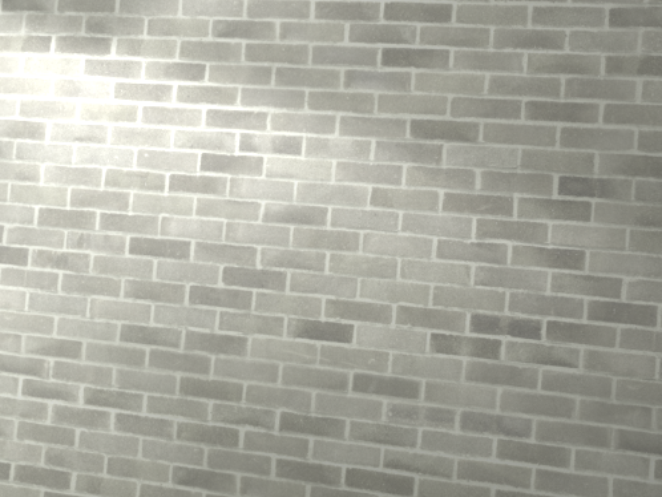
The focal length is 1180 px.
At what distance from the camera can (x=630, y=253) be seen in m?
4.24

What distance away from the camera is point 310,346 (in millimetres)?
4476

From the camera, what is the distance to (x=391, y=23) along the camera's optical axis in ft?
14.6

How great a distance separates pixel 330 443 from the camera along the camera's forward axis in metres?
4.45

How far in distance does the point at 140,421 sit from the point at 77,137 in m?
1.17

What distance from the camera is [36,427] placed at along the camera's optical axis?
185 inches

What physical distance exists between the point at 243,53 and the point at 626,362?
5.98 feet

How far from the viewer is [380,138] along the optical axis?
444 centimetres

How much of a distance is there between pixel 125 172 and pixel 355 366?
1.20 m

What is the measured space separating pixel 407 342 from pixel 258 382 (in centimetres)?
59

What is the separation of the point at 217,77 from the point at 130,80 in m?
0.36

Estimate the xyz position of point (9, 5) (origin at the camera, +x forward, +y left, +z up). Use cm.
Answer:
(479, 134, 101)

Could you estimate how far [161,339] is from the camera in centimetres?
461

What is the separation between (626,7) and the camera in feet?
14.0

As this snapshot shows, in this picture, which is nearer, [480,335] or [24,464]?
[480,335]

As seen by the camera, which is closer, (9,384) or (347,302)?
(347,302)

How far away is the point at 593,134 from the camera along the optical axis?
168 inches

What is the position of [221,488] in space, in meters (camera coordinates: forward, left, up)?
(4.53, 0.42, -0.92)

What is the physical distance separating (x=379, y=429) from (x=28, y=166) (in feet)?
5.81

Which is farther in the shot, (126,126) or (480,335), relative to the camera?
(126,126)

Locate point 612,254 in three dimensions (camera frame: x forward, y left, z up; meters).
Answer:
(4.25, -0.99, -0.02)
